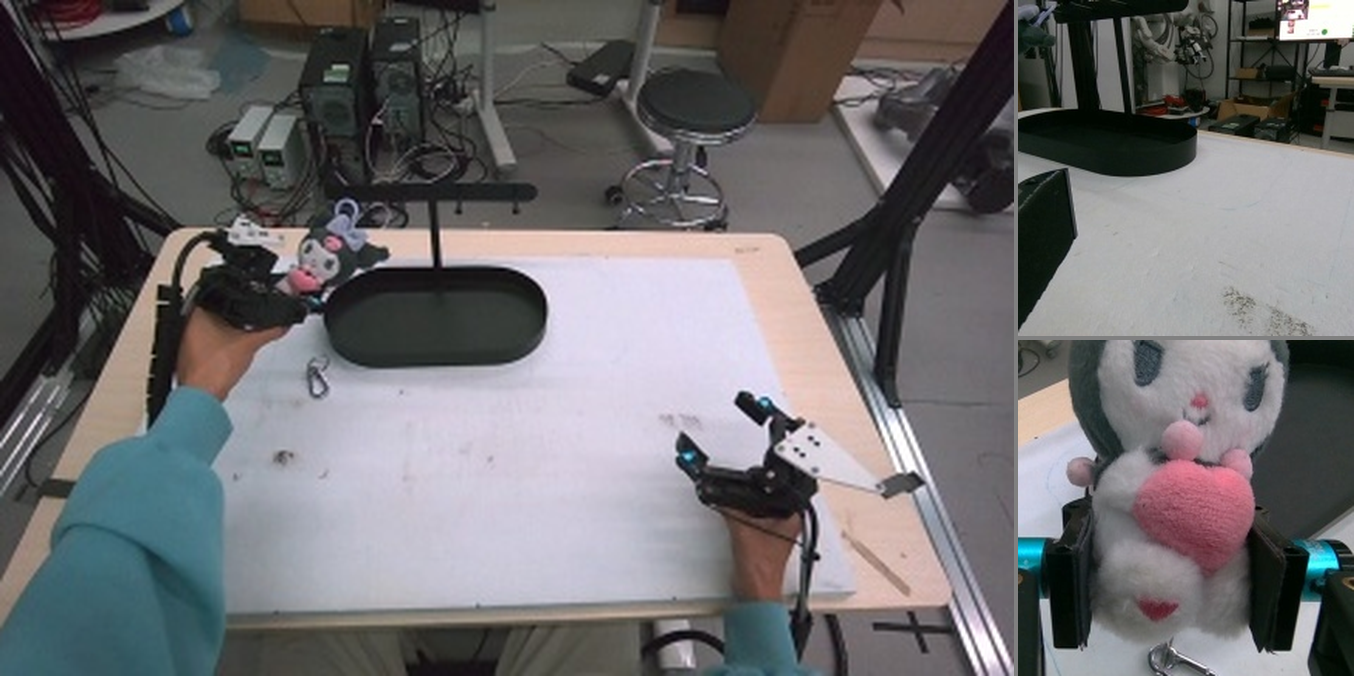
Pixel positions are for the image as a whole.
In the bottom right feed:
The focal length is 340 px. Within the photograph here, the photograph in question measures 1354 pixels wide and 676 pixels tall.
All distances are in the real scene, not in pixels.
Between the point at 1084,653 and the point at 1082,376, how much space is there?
0.606ft

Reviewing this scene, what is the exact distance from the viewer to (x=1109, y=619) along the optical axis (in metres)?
0.08

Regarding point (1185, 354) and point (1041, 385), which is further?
point (1041, 385)

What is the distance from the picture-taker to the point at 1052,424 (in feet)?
1.05

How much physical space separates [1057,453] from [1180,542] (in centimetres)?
25.4

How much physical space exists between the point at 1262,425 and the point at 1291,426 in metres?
0.25

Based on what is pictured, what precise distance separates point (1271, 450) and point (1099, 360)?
246 millimetres

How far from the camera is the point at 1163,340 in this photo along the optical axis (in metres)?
0.07

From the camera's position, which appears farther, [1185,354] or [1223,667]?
[1223,667]

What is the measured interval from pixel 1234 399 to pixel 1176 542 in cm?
3.2

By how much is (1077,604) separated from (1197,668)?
0.15 metres

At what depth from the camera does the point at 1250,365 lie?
0.07 m

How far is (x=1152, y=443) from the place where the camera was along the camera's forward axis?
0.07m

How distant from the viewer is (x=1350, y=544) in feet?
0.84

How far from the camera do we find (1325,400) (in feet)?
1.08

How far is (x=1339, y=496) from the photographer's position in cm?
27.4

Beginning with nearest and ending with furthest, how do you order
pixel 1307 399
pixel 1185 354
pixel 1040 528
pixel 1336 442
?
pixel 1185 354 < pixel 1040 528 < pixel 1336 442 < pixel 1307 399

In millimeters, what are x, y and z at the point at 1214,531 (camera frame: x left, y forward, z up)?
(-5, 62, -4)

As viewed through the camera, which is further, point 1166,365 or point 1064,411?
point 1064,411

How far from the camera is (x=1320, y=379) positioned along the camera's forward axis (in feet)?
1.12

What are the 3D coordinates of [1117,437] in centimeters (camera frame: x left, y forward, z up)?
(1.5, 7.1, 1.5)

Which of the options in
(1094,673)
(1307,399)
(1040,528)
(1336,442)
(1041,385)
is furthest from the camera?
(1041,385)

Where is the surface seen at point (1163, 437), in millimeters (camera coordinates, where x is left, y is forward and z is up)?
(5, 66, 14)
